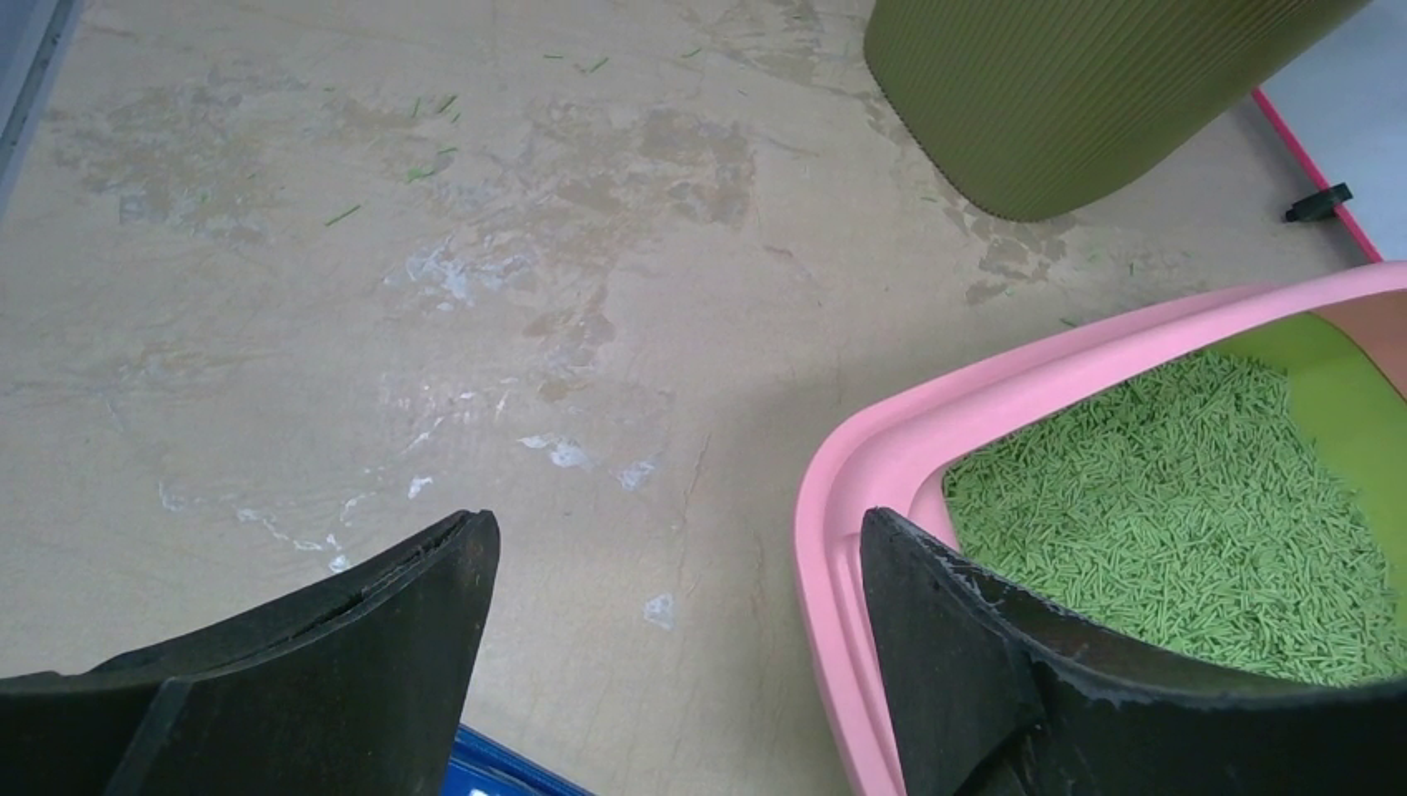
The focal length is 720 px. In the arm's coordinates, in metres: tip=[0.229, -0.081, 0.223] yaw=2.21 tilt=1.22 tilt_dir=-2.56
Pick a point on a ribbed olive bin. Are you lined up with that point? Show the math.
Ribbed olive bin: at (1052, 92)
Going straight down, the gripper lands at: (623, 621)
Offset right in the image ≈ 0.209 m
Offset up in the image ≈ 0.266 m
Image right, in the arm's axes = (cos(yaw), sin(yaw)) = (cos(2.21), sin(2.21)) = (-0.597, 0.803)
Image up, in the arm's axes = (-sin(yaw), cos(yaw)) = (-0.803, -0.597)
Move = offset right × image right + offset up × image up = 0.209 × (-0.597, 0.803) + 0.266 × (-0.803, -0.597) = (-0.338, 0.009) m
Goal = tip + move = (0.229, -0.081) + (-0.338, 0.009) = (-0.109, -0.072) m
Distance to move = √((-0.338)² + 0.009²) = 0.338 m
Lined up (within 0.02 m)? 0.338 ≥ 0.02, so no
